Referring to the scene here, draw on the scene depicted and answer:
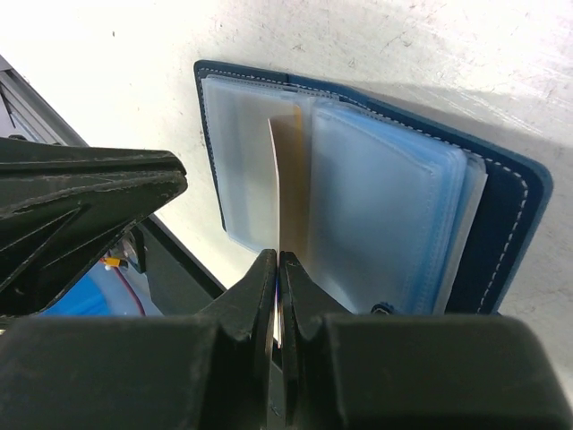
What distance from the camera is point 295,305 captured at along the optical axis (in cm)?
8.7

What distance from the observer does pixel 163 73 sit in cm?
20.4

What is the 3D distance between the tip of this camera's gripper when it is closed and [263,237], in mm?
41

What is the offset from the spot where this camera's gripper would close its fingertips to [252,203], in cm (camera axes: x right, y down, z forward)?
(-1.3, -2.4, 3.2)

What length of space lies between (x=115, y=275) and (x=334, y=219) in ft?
1.617

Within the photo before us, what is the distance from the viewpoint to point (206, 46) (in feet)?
0.548

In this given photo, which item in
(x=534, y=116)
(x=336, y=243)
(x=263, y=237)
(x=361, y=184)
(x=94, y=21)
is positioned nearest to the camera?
(x=534, y=116)

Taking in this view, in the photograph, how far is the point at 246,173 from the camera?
6.80 inches

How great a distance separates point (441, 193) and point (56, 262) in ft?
0.453

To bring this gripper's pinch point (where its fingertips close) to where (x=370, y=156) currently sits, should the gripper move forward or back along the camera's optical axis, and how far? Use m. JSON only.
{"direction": "back", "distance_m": 0.042}

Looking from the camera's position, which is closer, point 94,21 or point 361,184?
point 361,184

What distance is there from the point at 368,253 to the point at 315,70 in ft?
0.229

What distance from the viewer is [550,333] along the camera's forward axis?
0.111m

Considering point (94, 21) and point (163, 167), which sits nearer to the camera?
point (163, 167)

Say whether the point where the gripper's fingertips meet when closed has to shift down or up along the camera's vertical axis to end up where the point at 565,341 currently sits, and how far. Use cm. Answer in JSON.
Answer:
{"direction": "down", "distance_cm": 2.1}

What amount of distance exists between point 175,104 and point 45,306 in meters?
0.128

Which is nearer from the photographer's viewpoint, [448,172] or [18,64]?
[448,172]

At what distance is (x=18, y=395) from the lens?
0.029m

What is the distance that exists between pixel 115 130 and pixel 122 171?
194mm

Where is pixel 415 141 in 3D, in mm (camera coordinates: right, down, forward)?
(36, -20, 96)

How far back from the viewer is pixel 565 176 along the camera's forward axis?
0.091 metres

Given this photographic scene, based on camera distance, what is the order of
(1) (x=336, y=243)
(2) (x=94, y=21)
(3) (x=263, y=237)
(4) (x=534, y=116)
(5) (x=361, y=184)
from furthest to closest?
(2) (x=94, y=21) → (3) (x=263, y=237) → (1) (x=336, y=243) → (5) (x=361, y=184) → (4) (x=534, y=116)

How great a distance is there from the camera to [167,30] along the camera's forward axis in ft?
0.601

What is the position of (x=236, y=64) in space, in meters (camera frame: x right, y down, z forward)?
(-0.022, -0.067, 0.158)

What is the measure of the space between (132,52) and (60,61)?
14.6 centimetres

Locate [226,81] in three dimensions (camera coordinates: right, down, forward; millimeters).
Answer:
(-26, -59, 156)

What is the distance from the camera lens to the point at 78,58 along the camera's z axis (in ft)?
0.922
